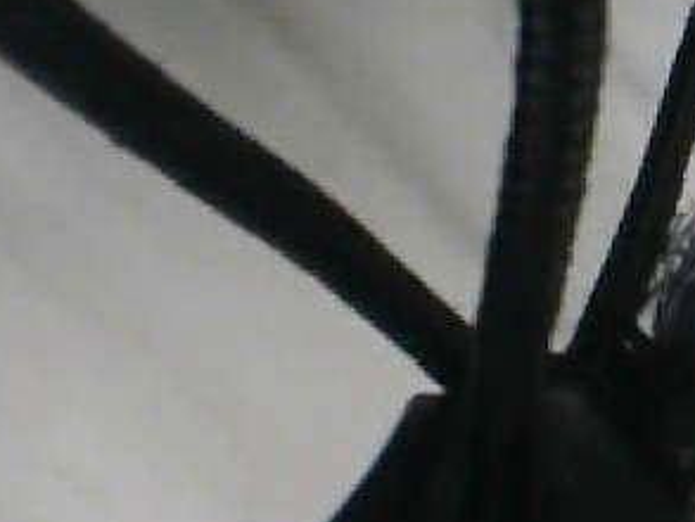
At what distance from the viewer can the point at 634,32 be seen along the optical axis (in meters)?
0.24

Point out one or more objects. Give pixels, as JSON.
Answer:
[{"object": "black cord", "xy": [549, 39]}]

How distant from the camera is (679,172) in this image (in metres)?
0.23

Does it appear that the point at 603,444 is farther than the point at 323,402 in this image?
No

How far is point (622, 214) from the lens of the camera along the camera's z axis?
0.787 feet

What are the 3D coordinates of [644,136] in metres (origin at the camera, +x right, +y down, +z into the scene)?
(0.062, -0.026, 0.240)

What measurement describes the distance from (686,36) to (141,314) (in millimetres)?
138

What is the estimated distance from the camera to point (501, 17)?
9.86 inches

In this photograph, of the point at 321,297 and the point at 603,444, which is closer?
the point at 603,444

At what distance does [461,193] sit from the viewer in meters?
0.25

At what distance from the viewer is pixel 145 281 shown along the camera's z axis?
278mm

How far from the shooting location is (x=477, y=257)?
25.0 centimetres

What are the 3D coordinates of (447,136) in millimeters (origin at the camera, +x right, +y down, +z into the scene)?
(22, -27, 254)

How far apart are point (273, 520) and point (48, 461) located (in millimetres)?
58

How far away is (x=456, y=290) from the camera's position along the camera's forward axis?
253 millimetres

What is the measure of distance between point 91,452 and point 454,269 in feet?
0.32

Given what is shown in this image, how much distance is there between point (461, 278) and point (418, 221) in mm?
16
